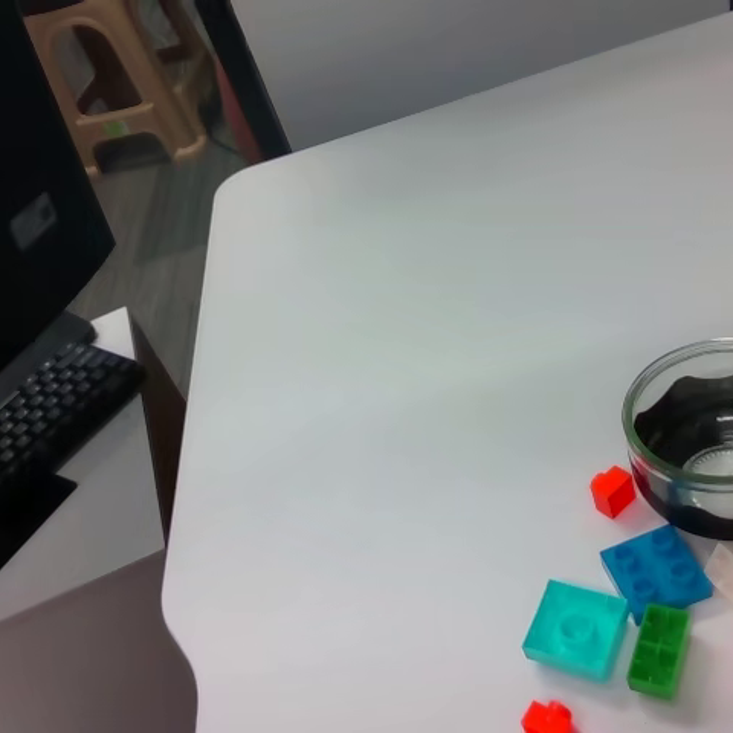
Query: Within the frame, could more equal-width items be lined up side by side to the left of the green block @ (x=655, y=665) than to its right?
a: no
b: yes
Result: b
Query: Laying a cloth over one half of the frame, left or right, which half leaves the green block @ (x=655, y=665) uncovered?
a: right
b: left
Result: b
